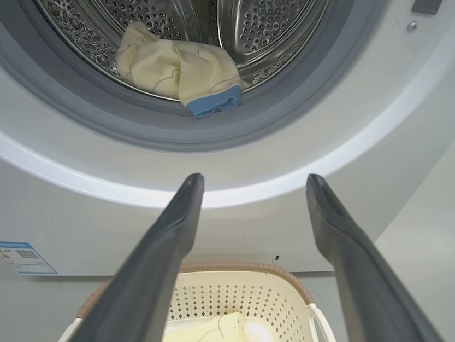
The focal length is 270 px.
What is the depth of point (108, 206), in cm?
30.6
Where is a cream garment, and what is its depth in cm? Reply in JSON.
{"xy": [185, 71], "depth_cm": 32.9}
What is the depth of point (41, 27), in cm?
24.9
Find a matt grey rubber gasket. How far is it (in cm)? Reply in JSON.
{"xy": [149, 122], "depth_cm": 27.3}
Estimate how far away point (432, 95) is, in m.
0.242
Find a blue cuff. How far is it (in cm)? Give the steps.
Location: (222, 101)
Opposite edges: (191, 111), (239, 94)
Apparent size = √((239 − 191)² + (111 − 94)²) = 51 px
True size ≈ 6.0 cm
Depth = focal length × true size / apparent size = 270 × 6.0 / 51 = 31.8 cm
